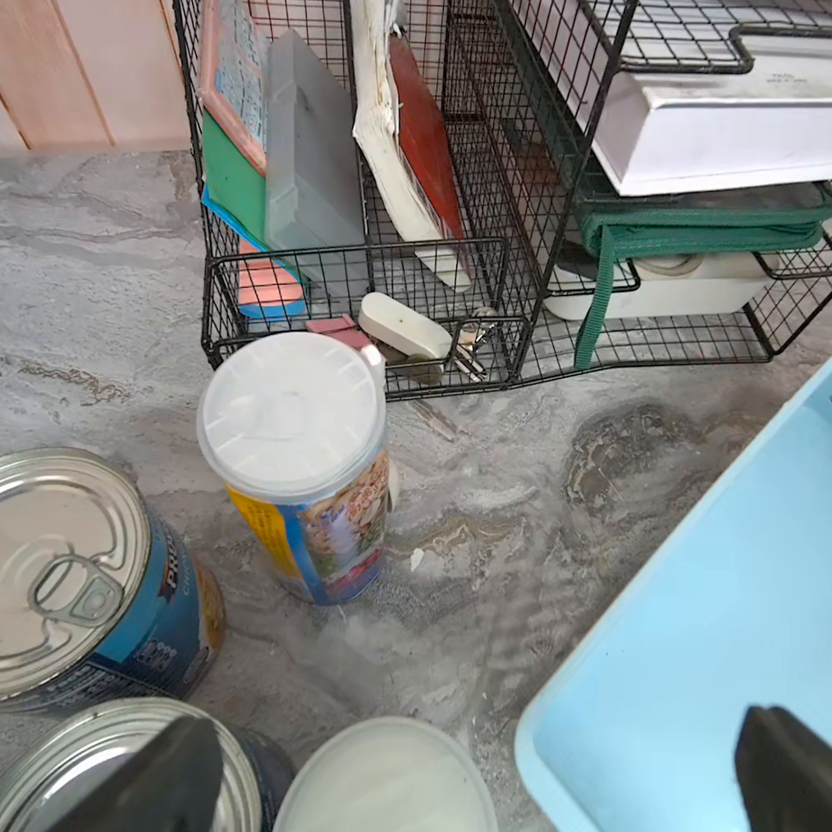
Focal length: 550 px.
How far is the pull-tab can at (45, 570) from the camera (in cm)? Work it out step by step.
Real span ≈ 8.7 cm
Endpoints: (45, 449), (45, 706)
Apparent span = 706 − 449 = 257 px
Distance from the camera = focal length × real span / apparent span = 550 × 8.7 / 257 = 18.6 cm
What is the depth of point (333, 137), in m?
0.403
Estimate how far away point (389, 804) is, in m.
0.159
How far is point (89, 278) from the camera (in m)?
0.390
